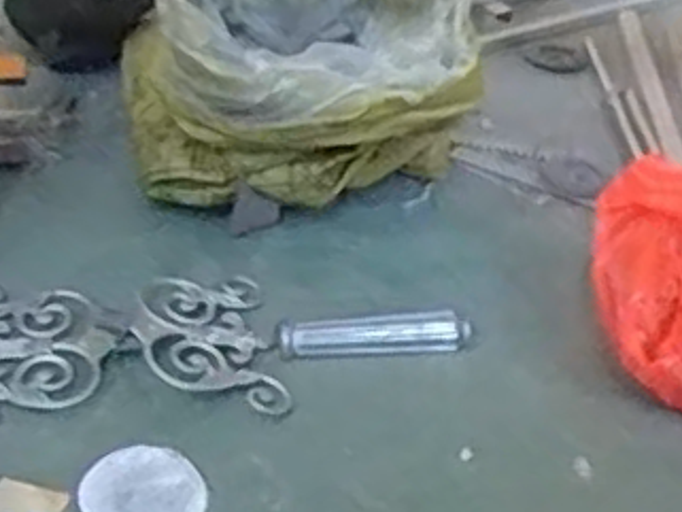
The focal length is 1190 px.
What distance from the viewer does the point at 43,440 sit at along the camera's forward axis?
1.17 meters

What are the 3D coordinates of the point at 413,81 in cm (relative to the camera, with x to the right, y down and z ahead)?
(8.5, -20.6, 142.0)

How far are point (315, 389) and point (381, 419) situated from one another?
0.257 ft

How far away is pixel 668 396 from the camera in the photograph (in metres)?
1.26

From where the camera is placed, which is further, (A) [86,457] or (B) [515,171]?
(B) [515,171]

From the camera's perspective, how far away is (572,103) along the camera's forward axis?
1.90 meters

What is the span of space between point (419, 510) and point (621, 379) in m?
0.33

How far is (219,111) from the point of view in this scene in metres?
1.36

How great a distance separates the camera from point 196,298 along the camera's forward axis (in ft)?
4.46

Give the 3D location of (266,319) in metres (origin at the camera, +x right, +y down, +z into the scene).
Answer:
(-0.085, 0.073, 1.357)

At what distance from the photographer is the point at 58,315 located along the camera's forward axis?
132.2 cm

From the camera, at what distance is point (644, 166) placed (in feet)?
4.45

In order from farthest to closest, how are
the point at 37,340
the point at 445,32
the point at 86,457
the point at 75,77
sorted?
1. the point at 75,77
2. the point at 445,32
3. the point at 37,340
4. the point at 86,457

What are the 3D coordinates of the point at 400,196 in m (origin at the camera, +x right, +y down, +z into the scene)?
(0.080, -0.081, 1.630)

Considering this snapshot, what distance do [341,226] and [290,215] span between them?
75mm

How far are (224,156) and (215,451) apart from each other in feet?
1.41

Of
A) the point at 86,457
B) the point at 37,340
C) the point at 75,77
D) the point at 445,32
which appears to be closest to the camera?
the point at 86,457

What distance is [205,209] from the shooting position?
4.964 ft

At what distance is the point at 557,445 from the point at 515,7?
1.21 m

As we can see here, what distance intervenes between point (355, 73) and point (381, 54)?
66mm

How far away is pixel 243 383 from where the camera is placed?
1.26m

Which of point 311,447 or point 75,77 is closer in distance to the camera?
point 311,447

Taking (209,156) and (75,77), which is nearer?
(209,156)
